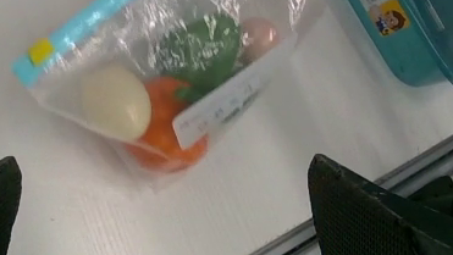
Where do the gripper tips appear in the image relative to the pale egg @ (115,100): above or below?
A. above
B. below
B
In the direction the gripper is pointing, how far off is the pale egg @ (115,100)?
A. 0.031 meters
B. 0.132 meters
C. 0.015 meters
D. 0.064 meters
B
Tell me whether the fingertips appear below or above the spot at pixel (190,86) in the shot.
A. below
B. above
A
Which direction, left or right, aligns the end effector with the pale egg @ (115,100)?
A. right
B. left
B
